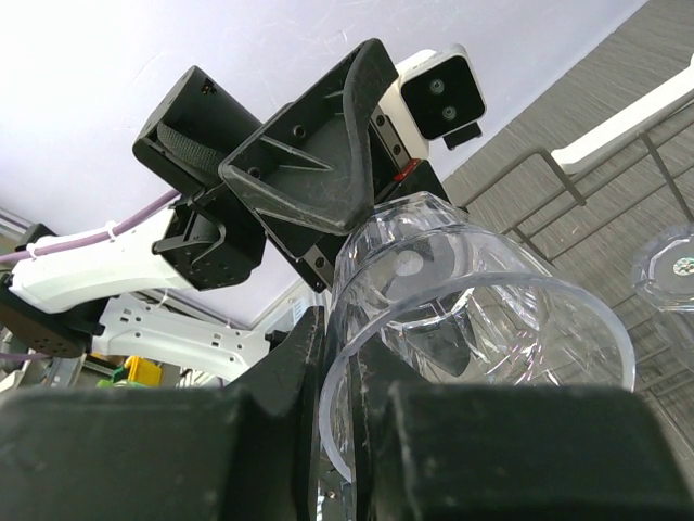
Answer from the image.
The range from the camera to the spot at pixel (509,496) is 2.9 cm.
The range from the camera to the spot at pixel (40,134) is 63.9 cm.
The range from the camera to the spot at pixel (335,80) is 19.6 cm.
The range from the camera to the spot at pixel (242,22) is 57.3 cm.
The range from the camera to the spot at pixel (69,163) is 67.5 cm.
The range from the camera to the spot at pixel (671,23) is 51.7 cm.
